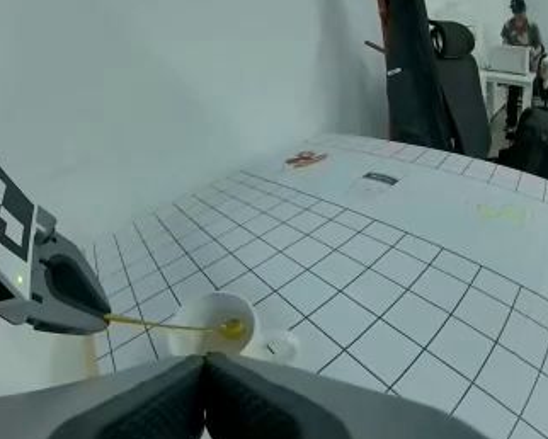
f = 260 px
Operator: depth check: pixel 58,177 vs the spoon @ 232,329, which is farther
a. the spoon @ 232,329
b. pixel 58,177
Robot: b
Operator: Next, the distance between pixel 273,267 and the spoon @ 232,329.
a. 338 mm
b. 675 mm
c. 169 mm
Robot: c
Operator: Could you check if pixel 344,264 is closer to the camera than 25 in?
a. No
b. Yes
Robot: b
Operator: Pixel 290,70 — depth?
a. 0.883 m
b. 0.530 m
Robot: a
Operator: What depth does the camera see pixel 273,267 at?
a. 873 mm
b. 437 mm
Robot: b
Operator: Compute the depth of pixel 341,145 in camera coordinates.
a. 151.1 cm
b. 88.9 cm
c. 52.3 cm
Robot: b
